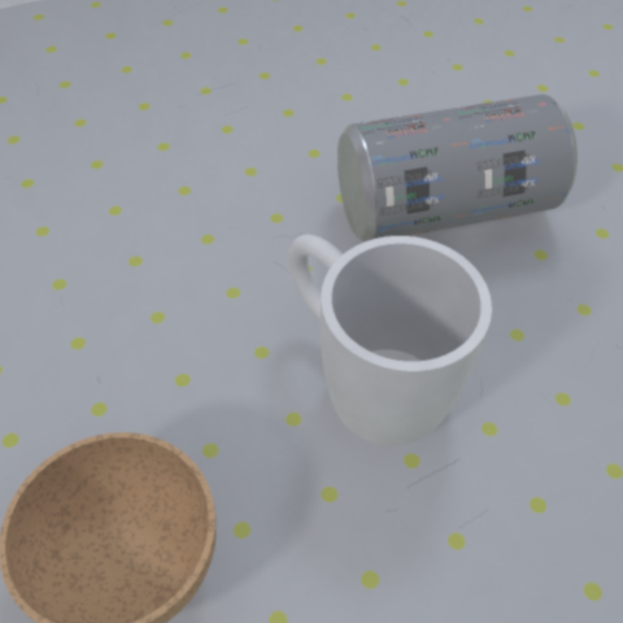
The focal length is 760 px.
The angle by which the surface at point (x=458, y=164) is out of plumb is 48 degrees.
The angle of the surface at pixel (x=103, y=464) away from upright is 17 degrees.
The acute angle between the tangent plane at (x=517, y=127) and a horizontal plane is 16 degrees.
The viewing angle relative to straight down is 37 degrees.
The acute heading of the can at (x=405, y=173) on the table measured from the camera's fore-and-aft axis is 75 degrees.
